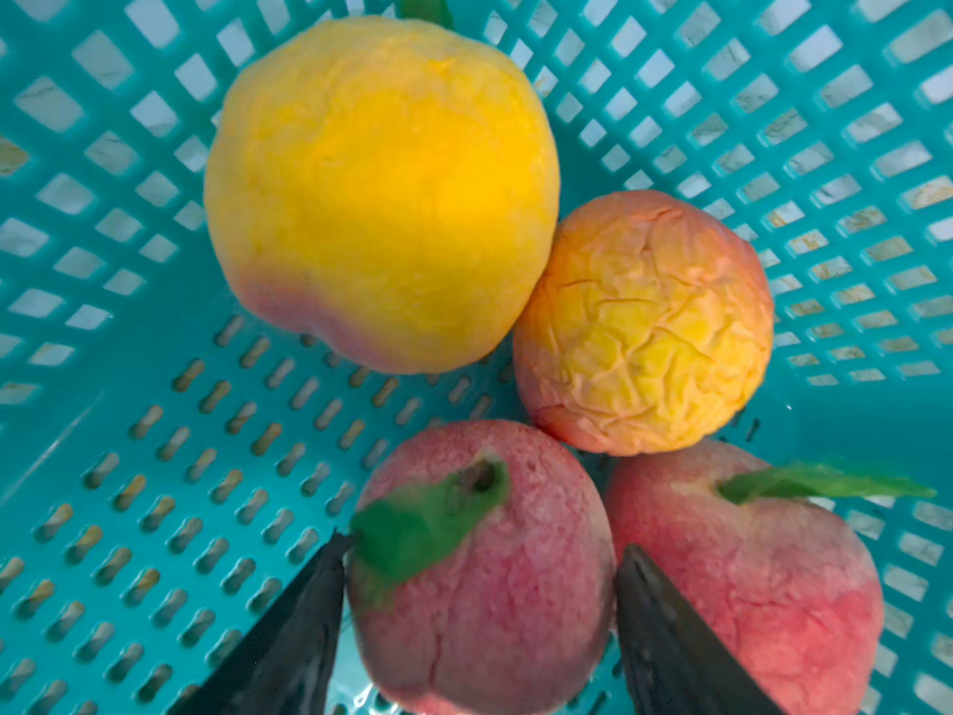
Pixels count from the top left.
Query: What's the distance from the claw tips to the pink peach near <477, 603> in centimeters? Number only.
Result: 1.3
